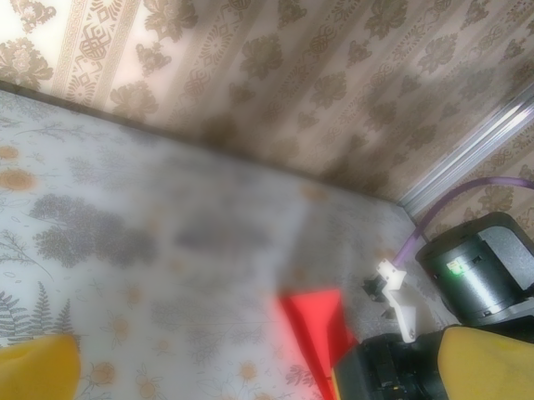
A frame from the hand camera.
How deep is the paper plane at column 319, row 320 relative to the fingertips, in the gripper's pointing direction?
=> 25.6 cm.
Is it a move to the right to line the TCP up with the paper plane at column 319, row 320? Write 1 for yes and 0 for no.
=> 1
